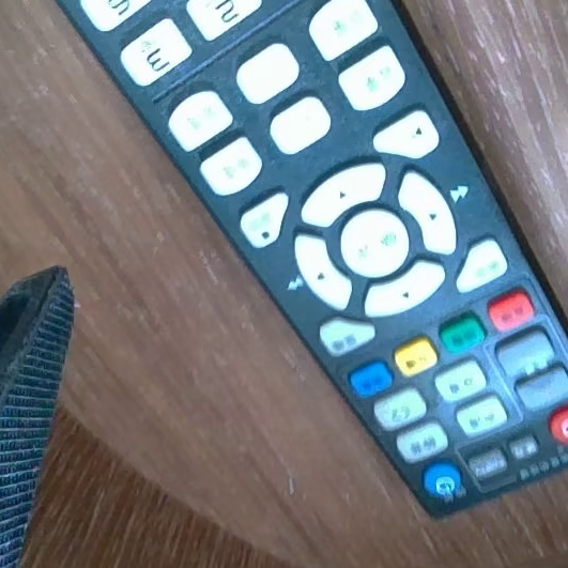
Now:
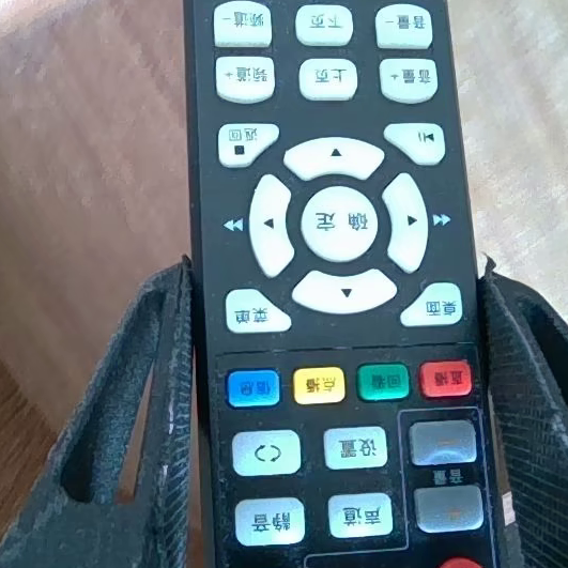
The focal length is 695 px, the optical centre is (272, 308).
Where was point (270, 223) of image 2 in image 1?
moved
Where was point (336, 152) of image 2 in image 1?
moved
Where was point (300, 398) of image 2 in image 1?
moved
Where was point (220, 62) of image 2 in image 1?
moved
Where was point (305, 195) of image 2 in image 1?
moved
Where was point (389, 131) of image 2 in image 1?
moved
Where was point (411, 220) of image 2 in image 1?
moved
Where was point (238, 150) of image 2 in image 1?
moved
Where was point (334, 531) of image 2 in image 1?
moved
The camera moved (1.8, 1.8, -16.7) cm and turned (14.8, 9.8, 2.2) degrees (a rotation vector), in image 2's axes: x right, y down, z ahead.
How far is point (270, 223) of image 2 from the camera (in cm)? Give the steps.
In image 1: it moved, so can't triangulate
Estimated depth ≈ 11.4 cm
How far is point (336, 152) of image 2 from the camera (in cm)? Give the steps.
In image 1: it moved, so can't triangulate
Estimated depth ≈ 11.6 cm
